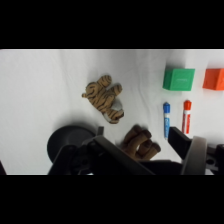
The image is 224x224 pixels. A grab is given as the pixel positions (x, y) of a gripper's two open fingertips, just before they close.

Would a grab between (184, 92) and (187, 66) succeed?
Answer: Yes

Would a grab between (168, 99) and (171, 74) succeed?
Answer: No

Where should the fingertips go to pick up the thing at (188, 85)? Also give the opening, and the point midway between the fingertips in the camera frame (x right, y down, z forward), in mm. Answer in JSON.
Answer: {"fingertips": [[170, 93], [185, 65]], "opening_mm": 82, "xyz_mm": [186, -96, 345]}

